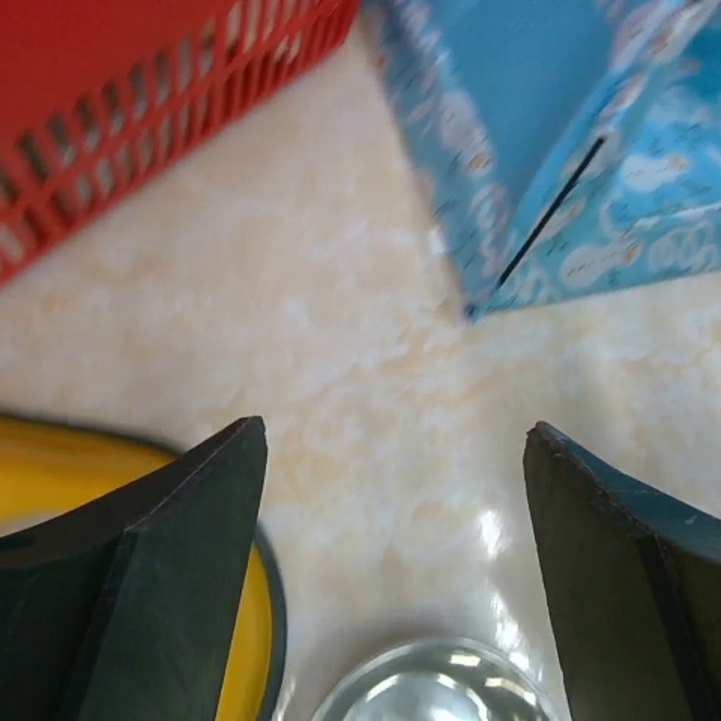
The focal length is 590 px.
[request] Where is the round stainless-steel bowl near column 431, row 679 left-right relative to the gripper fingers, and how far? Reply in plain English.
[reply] The TCP must translate sideways to align with the round stainless-steel bowl, by 23 millimeters to the right.
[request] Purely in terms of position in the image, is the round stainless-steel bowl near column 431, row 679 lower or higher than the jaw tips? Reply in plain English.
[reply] In the image, the round stainless-steel bowl near column 431, row 679 appears lower than the jaw tips.
